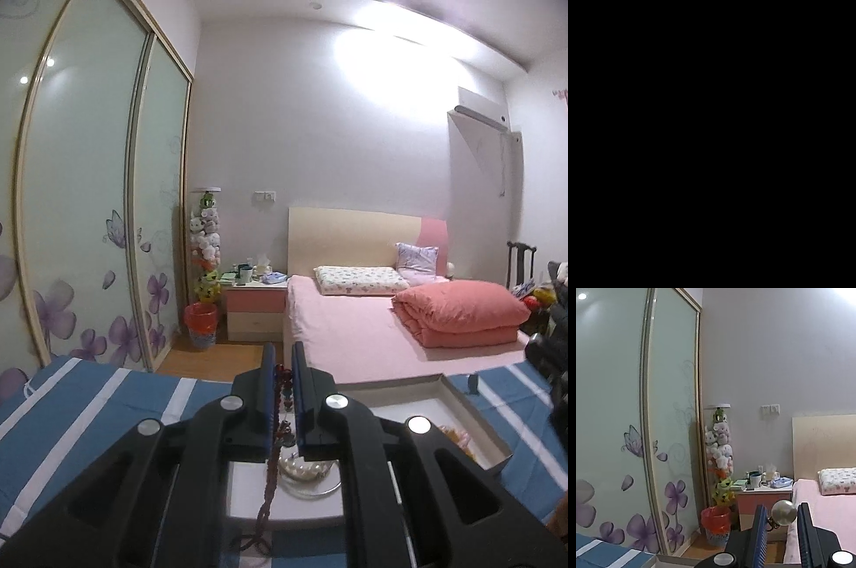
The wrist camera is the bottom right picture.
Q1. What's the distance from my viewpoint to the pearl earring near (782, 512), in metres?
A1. Roughly 0.11 m.

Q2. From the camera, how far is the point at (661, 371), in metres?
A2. About 1.81 m.

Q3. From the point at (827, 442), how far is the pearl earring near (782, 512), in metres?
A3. roughly 2.04 m

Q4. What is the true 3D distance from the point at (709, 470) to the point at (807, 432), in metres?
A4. Approximately 0.92 m.

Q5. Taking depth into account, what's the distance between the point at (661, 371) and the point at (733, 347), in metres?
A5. roughly 0.84 m

